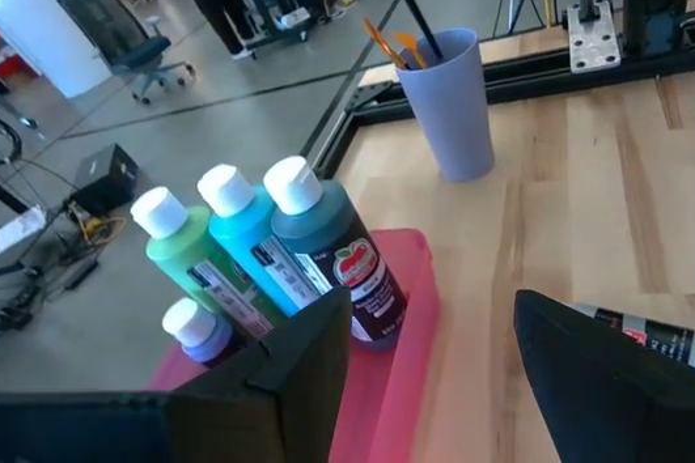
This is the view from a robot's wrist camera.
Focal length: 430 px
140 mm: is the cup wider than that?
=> No
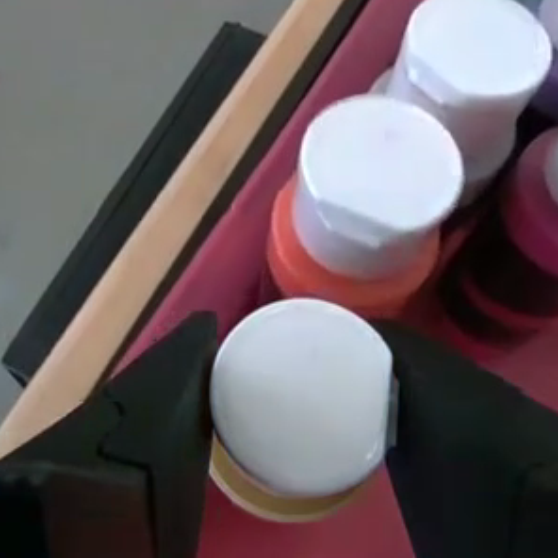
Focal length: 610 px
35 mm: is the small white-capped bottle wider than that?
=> No
